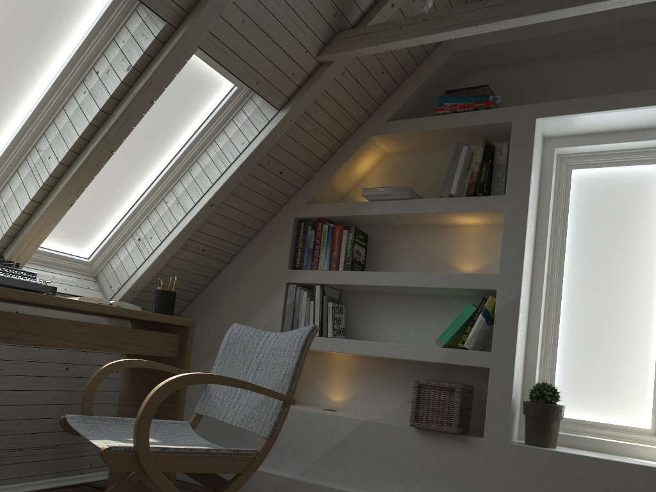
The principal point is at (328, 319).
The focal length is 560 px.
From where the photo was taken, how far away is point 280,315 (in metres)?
2.81

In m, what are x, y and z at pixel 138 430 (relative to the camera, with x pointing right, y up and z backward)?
(-0.43, -0.25, -1.27)

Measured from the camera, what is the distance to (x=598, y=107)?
2198 millimetres

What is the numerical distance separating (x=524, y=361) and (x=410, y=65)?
1.42 m

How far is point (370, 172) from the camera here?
9.47 feet

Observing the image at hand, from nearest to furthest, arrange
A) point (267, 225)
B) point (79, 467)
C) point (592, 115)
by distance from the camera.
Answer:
point (592, 115) < point (79, 467) < point (267, 225)

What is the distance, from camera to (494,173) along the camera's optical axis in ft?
7.84

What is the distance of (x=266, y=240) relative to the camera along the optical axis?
2902 millimetres

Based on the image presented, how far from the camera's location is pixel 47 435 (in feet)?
8.15

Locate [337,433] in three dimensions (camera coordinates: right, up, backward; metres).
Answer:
(0.04, -0.52, -2.58)

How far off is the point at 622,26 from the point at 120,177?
2.16 m

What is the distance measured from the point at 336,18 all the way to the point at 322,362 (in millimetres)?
1556

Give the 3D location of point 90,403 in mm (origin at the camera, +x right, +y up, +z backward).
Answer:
(-717, -254, -1703)

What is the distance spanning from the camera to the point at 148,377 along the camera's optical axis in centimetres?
253

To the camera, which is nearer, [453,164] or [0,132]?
[0,132]

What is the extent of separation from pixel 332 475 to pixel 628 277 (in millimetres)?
1551

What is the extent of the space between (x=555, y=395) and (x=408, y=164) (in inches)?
51.6

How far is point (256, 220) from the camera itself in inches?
112

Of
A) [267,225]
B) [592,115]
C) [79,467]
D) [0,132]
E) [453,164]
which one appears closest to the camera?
[0,132]

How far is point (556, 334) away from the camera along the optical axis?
97.0 inches

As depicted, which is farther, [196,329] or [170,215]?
[196,329]

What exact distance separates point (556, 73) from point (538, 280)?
36.5 inches

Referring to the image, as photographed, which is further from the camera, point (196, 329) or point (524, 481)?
point (196, 329)
